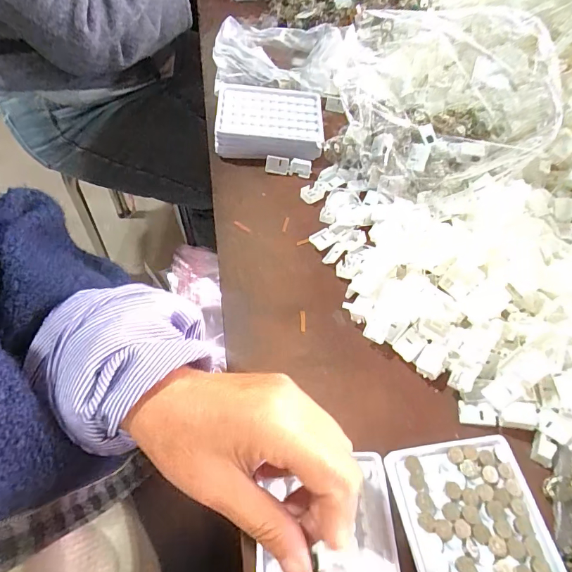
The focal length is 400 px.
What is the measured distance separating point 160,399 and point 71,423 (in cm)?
5.5

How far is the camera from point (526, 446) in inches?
12.65

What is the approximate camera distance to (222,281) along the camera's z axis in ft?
1.313

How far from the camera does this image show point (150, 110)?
0.793 meters

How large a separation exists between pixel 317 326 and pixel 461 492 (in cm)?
17.2

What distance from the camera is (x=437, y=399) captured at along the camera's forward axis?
34.2cm

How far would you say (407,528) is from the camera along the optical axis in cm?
27.4

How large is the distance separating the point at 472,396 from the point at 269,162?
34.0 cm

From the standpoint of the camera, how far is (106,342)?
0.230m

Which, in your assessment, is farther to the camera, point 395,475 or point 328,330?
point 328,330

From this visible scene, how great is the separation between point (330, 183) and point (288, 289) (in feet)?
0.533

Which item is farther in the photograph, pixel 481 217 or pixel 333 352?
pixel 481 217

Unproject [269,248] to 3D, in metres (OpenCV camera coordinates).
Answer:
(-0.018, -0.040, 0.427)

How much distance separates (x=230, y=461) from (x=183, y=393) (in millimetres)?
45

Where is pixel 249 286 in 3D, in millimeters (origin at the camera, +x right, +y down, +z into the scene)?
(-37, 0, 393)

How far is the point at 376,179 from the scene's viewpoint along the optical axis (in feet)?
1.497

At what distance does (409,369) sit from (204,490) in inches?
8.68

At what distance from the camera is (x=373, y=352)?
14.29 inches

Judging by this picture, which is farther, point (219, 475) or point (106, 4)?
point (106, 4)

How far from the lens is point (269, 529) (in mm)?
190

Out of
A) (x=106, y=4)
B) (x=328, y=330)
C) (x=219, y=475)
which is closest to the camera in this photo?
(x=219, y=475)

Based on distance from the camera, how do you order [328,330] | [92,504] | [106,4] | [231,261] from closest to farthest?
[92,504] < [328,330] < [231,261] < [106,4]

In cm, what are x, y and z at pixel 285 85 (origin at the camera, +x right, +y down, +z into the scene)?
(-0.1, -27.4, 54.2)
